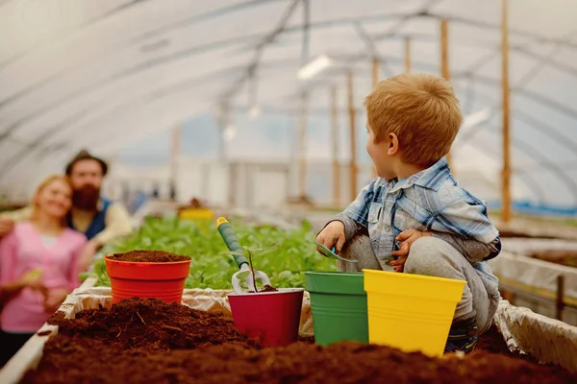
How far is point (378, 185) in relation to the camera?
73.8 inches

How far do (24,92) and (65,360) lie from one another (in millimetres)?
8161

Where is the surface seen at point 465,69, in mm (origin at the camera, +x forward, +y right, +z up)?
(14188, 4079, 2819)

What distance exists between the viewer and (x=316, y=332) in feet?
4.74

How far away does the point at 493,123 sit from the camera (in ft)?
58.4

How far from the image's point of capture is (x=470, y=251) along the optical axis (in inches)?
62.1

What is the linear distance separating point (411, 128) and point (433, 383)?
746mm

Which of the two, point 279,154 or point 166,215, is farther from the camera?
point 279,154

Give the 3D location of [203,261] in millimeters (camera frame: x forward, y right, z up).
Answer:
(2539, -350, -287)

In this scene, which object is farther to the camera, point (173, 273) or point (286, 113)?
point (286, 113)

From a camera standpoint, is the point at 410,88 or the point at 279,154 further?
the point at 279,154

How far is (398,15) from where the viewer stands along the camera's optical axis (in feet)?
36.8

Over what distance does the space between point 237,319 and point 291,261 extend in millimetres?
949

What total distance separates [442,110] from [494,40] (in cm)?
1079

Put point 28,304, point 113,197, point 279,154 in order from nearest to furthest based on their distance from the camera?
1. point 28,304
2. point 113,197
3. point 279,154

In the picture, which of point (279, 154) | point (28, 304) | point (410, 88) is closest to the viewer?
point (410, 88)

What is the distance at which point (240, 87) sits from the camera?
18031mm

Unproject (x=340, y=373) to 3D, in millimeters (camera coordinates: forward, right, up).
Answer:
(1059, 90, -313)

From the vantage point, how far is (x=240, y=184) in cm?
2194

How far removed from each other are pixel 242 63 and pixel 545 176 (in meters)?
9.82

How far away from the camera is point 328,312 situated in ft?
4.64

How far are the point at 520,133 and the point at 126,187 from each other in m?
13.3

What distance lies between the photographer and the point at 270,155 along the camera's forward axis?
23.0 meters
